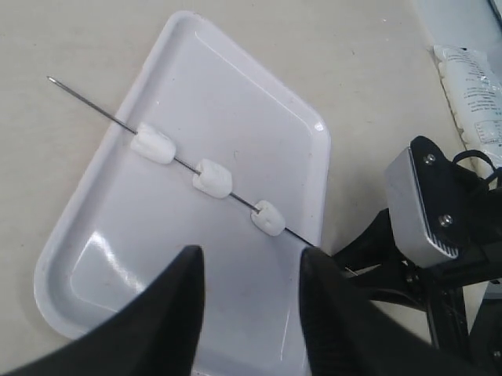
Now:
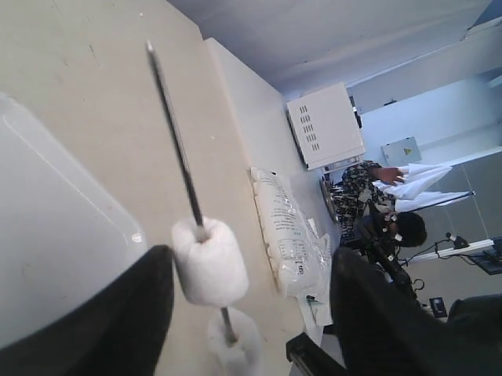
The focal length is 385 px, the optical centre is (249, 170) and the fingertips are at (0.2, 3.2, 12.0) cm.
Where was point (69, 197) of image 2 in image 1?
[257, 96]
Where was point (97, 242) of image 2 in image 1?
[286, 132]
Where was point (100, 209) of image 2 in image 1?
[283, 104]
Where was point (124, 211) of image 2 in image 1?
[304, 104]
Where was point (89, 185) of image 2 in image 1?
[272, 83]
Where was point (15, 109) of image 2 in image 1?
[202, 24]
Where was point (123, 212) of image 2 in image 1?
[303, 105]
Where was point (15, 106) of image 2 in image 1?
[201, 22]
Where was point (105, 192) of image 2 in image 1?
[285, 87]
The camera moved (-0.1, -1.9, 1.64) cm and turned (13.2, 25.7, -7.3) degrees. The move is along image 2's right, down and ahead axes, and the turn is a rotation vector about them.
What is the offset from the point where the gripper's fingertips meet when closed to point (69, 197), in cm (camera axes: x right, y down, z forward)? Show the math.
Match in image 1: (257, 96)
Lens distortion: small
Corrected for the turn = (257, 96) rotated by (-13.2, -25.7, 7.3) degrees = (79, 174)
Disparity in y = 174 − 197 = -23 px
Pixels from centre = 174 − 170 = 4 px
Depth = (focal length × move down − pixels from centre × move ahead) / disparity = (385 × (-1.9) − 4 × 1.64) / (-23) = (-731.5 − 6.56) / (-23) = -738.06 / (-23) = 32.1 cm
Right of the camera = (x − centre x) × depth / focal length = (69 − 249) × 32.1 / 385 = -15.0 cm
Down from the camera = (y − centre y) × depth / focal length = (197 − 170) × 32.1 / 385 = 2.3 cm
From the fingertips = (right, down, depth) − fingertips = (-15.0, 2.3, 32.1) − (0.2, 3.2, 12.0) = (-15.2, -0.9, 20.1) cm
If I closed now, would that point be between the fingertips? no
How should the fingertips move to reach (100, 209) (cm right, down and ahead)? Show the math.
Match in image 1: (283, 104)
Lens distortion: small
Corrected for the turn = (283, 104) rotated by (-13.2, -25.7, 7.3) degrees = (107, 187)
Disparity in y = 187 − 209 = -22 px
Pixels from centre = 187 − 170 = 17 px
Depth = (focal length × move down − pixels from centre × move ahead) / disparity = (385 × (-1.9) − 17 × 1.64) / (-22) = (-731.5 − 27.88) / (-22) = -759.38 / (-22) = 34.5 cm
Right of the camera = (x − centre x) × depth / focal length = (100 − 249) × 34.5 / 385 = -13.4 cm
Down from the camera = (y − centre y) × depth / focal length = (209 − 170) × 34.5 / 385 = 3.5 cm
From the fingertips = (right, down, depth) − fingertips = (-13.4, 3.5, 34.5) − (0.2, 3.2, 12.0) = (-13.6, 0.3, 22.5) cm
If I closed now, would that point be between the fingertips? no
